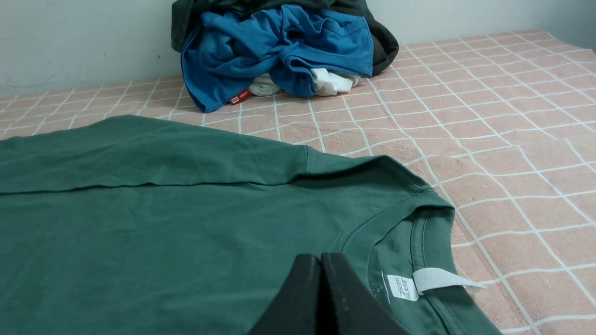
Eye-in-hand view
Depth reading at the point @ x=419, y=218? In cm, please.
35.8cm
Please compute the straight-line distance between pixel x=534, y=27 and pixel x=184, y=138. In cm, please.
64.4cm
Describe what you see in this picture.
A dark green garment with a white tag lies spread on a pale surface with a grid of lines, with a pile of blue and black fabric behind it.
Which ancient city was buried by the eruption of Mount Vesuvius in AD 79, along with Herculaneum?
Pompeii was buried by that eruption.
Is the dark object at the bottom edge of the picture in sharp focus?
No, the dark object at the bottom edge looks blurry.
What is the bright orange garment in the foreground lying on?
The garment is dark green, not orange; it's on a pale surface with grid lines.
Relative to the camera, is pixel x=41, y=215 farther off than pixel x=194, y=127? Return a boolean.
false
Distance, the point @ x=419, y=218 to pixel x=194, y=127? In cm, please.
28.8cm
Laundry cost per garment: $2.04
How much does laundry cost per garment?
Laundry costs $2.04 per garment.
